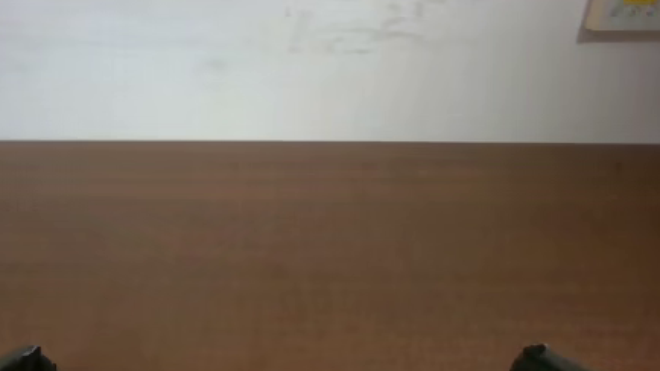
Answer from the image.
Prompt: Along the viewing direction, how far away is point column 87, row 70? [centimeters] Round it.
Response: 55 centimeters or so.

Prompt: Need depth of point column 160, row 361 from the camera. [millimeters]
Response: Approximately 300 millimeters.

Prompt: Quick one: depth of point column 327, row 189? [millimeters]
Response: Looks like 515 millimeters.

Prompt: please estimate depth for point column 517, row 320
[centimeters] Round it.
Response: Depth: 36 centimeters.

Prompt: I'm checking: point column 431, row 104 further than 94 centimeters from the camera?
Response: No

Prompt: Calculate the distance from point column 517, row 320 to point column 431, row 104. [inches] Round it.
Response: Somewhere around 12 inches.

